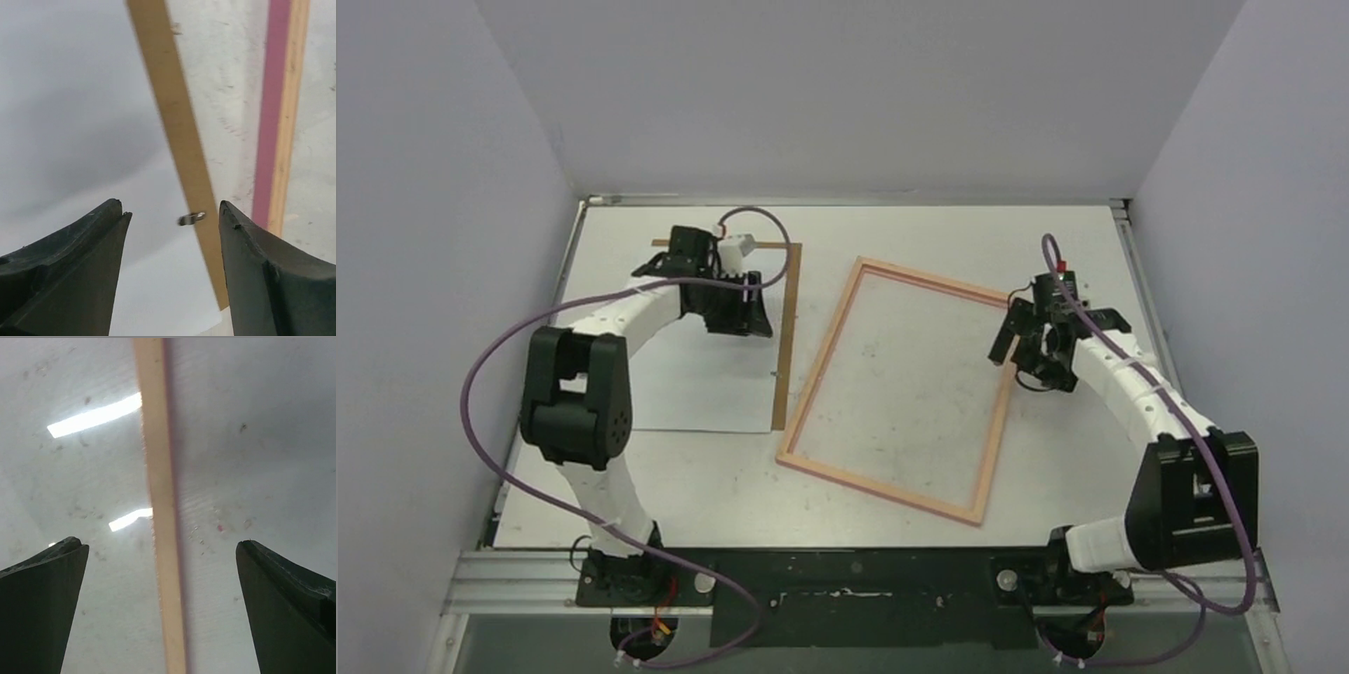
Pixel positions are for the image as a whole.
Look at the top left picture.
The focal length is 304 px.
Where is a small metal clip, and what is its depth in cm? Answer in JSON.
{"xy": [192, 218], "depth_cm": 22.2}
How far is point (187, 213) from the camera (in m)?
0.22
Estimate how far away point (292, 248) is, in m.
0.09
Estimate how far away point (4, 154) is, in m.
0.16
